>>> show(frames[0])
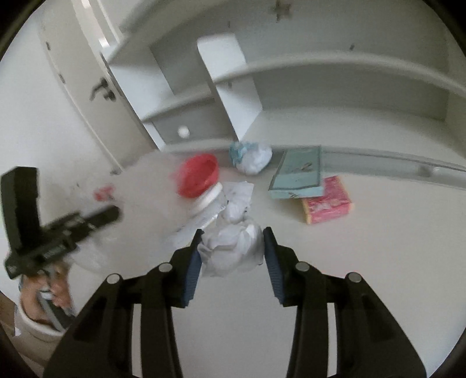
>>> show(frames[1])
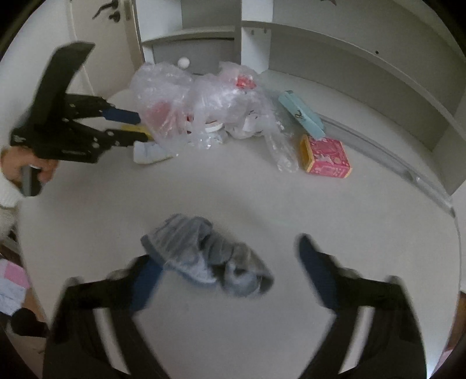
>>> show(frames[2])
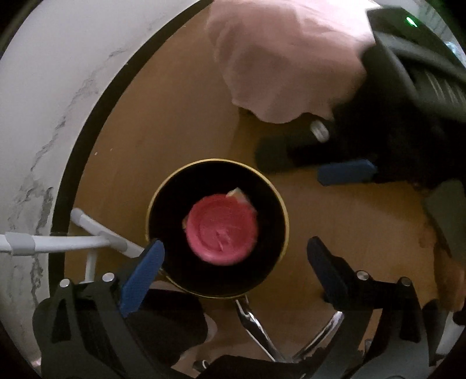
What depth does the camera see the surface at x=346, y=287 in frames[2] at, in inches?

~2.3 inches.

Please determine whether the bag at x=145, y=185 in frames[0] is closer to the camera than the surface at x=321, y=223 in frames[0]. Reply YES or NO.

NO.

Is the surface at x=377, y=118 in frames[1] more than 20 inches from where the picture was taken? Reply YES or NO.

NO.

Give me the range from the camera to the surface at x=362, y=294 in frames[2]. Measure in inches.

~2.0 inches.

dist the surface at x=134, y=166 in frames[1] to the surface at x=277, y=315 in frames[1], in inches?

~8.1 inches.

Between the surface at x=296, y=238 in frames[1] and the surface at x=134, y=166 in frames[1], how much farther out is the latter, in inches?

~1.7 inches.

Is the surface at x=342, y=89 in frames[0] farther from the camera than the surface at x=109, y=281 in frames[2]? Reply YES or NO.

YES.

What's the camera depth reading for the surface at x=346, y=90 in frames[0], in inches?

~11.2 inches.

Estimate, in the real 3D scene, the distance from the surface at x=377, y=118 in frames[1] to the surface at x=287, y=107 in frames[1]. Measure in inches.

~11.3 inches.

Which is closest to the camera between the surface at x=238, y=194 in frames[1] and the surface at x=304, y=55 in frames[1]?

The surface at x=238, y=194 in frames[1].

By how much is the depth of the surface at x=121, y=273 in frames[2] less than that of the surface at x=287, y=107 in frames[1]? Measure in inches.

3.7 inches.

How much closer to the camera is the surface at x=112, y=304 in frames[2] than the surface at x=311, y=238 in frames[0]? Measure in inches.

5.3 inches.

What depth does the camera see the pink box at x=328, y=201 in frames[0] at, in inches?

~7.2 inches.

